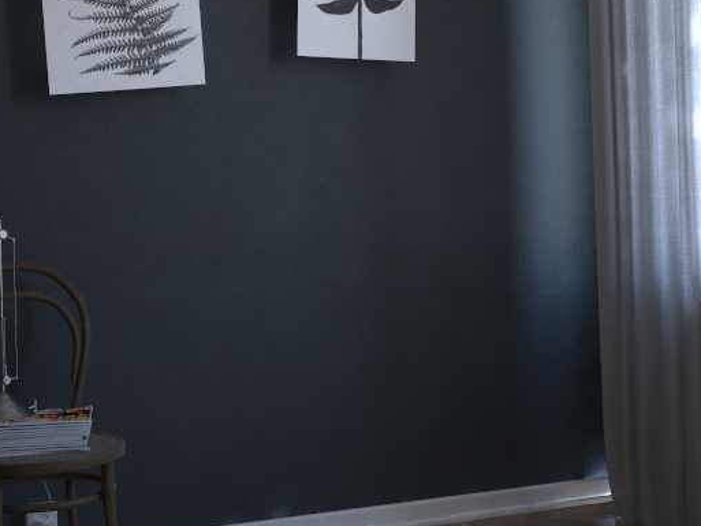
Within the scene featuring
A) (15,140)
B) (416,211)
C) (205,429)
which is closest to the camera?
(15,140)

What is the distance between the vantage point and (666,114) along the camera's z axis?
12.1ft

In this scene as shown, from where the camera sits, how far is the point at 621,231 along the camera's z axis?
13.0 ft

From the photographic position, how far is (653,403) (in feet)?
12.7

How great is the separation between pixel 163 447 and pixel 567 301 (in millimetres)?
1487

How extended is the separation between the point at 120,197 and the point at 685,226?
169 centimetres

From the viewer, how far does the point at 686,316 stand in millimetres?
3644

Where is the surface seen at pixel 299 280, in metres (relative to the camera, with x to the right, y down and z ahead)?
(-0.16, 0.06, 3.87)

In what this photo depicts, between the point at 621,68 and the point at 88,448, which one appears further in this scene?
the point at 621,68

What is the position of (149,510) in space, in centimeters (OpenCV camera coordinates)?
(-61, 75, 371)

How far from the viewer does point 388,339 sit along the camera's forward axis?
157 inches

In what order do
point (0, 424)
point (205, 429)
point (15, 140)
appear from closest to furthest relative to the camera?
point (0, 424) → point (15, 140) → point (205, 429)

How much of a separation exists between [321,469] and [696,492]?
1.15 metres

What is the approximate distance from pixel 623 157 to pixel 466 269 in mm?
637

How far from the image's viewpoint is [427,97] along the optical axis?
402 centimetres

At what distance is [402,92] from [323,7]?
1.37ft

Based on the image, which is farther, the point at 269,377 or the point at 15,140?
the point at 269,377

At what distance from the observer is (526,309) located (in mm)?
4184

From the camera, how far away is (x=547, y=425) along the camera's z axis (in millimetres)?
4230

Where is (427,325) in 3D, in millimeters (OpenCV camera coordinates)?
(254, 207, 4042)

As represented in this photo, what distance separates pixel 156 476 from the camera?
372cm

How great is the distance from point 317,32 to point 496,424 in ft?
4.78

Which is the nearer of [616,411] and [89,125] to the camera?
[89,125]
